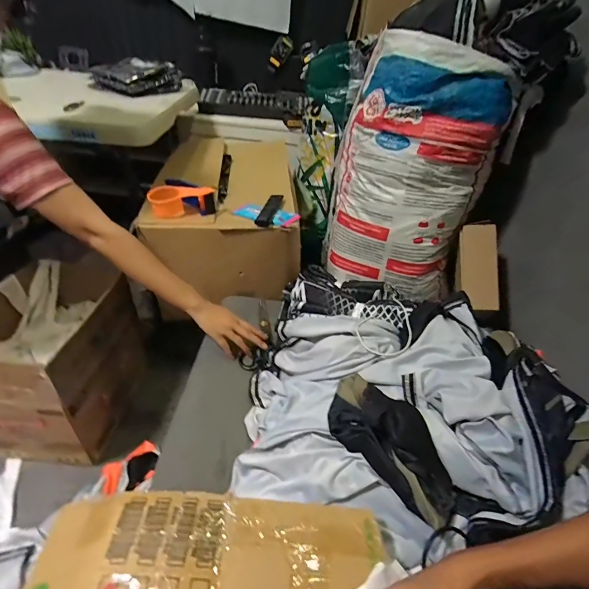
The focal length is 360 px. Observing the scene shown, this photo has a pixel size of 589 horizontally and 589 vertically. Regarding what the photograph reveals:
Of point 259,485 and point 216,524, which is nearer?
point 216,524

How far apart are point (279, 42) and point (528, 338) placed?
4.410 ft

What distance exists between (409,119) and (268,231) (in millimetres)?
378

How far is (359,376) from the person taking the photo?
1.992ft

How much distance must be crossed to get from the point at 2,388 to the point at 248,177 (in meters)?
0.80

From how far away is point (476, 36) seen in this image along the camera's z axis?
2.162ft

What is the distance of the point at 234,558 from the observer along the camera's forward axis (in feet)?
1.31

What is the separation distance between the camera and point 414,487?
1.585ft

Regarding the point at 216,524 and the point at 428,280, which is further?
the point at 428,280

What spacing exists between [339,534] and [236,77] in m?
1.61

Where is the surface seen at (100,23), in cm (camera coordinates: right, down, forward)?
(-77.7, -108.6, 144.0)

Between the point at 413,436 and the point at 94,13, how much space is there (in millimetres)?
1857

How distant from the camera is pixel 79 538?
0.42m

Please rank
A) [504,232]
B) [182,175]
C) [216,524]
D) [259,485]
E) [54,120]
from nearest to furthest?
[216,524]
[259,485]
[54,120]
[504,232]
[182,175]

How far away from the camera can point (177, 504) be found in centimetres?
43.5

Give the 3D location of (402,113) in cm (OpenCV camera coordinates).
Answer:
(22.0, -36.8, 73.0)

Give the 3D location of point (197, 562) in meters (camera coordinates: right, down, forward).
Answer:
(-0.106, 0.295, 0.394)

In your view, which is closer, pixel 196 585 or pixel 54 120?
pixel 196 585

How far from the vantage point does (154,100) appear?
1027mm

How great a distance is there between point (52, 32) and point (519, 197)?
1814mm

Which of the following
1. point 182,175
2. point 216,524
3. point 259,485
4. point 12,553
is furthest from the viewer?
point 182,175

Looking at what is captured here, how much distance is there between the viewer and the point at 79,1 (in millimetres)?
1387

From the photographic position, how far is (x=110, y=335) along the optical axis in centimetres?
95.3
